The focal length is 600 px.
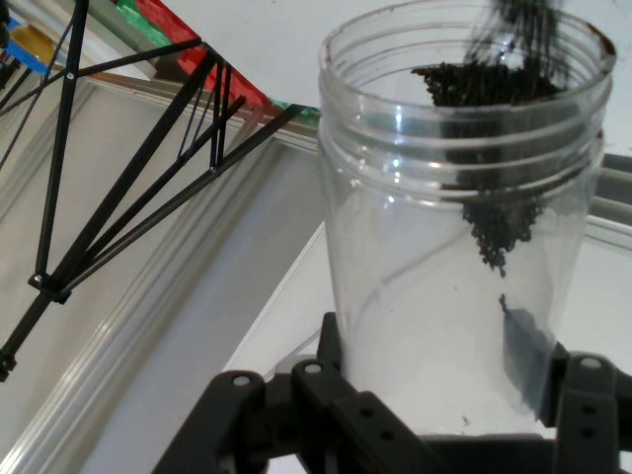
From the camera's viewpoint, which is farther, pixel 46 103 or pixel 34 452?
pixel 46 103

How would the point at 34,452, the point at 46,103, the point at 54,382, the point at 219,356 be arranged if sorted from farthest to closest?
the point at 46,103 → the point at 54,382 → the point at 34,452 → the point at 219,356

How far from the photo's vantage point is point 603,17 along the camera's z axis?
0.281 m

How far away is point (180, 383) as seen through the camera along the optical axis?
98.5 cm

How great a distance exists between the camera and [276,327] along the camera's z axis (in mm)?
884

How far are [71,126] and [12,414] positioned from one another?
1296 millimetres

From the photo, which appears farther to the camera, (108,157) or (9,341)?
(108,157)

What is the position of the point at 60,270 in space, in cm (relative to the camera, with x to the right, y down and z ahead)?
(-36.6, 4.7, 86.3)

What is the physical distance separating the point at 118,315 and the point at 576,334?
0.795 m

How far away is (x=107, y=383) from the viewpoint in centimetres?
108.7

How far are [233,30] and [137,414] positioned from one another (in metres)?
0.688

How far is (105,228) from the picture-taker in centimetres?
139.1

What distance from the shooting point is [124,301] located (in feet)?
3.575

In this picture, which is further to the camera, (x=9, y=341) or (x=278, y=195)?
(x=278, y=195)

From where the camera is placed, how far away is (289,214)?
1018mm

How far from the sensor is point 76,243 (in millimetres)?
874

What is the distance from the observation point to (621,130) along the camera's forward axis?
360 mm

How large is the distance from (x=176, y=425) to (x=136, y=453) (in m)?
0.093

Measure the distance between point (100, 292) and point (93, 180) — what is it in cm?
59.9

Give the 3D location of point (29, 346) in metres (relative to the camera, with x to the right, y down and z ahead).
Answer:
(-0.713, 0.271, 1.499)

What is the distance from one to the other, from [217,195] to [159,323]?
0.263 meters

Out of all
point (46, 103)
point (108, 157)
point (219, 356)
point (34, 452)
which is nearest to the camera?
point (219, 356)

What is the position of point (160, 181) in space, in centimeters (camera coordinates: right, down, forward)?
(-26.2, -9.5, 100.9)
